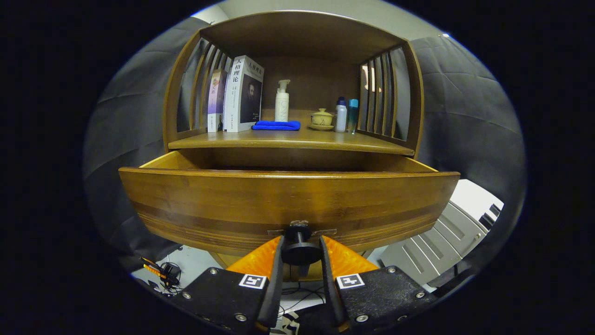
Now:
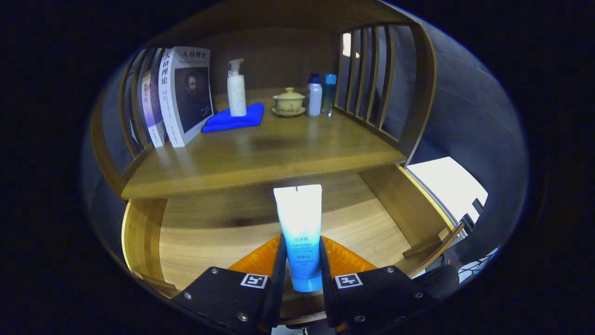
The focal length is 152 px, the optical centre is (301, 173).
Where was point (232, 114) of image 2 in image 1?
[277, 120]
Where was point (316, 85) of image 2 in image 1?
[342, 106]
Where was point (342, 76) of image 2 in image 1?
[362, 103]
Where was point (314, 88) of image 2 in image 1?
[341, 108]
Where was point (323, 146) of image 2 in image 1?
[345, 139]
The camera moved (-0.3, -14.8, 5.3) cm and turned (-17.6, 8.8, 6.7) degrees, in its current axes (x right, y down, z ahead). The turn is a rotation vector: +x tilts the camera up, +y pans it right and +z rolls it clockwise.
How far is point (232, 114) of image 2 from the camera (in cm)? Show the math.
Same point in image 1: (277, 120)
Lens distortion: too large to triangulate
Depth ≈ 33.1 cm
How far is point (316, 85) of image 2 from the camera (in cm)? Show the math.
Same point in image 1: (342, 106)
Lens distortion: too large to triangulate
Depth ≈ 31.8 cm
